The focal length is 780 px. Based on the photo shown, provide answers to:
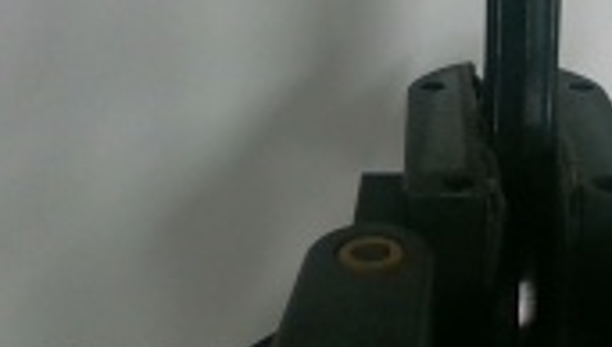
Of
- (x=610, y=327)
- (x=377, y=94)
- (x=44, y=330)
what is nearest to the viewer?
(x=610, y=327)

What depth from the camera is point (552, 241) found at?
8.1 centimetres

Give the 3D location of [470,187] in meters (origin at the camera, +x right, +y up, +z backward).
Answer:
(0.017, -0.002, -0.080)

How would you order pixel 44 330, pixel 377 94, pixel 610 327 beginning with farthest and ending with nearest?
pixel 44 330, pixel 377 94, pixel 610 327

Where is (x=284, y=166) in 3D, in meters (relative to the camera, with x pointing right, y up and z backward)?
(-0.005, 0.002, -0.195)

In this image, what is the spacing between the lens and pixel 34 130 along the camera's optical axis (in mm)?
198

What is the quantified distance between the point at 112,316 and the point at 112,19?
7.4cm

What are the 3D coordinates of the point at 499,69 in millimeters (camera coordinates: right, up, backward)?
(22, 12, -85)

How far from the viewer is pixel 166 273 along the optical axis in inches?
8.01

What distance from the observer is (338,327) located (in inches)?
2.58

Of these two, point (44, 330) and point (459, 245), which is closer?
point (459, 245)

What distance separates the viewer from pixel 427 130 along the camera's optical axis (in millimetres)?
92

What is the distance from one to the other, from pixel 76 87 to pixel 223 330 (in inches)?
2.77

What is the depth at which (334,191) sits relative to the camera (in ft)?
0.640

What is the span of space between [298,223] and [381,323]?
0.435ft

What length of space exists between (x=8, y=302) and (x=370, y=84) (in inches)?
4.15

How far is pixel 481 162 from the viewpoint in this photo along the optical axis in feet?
0.277

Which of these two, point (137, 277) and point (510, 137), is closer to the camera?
point (510, 137)

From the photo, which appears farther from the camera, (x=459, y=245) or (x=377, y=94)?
(x=377, y=94)

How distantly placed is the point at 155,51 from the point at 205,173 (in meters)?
0.032

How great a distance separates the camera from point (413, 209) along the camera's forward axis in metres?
0.079

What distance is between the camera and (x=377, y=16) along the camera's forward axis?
18.4 cm

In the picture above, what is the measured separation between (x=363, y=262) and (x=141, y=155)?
132 millimetres
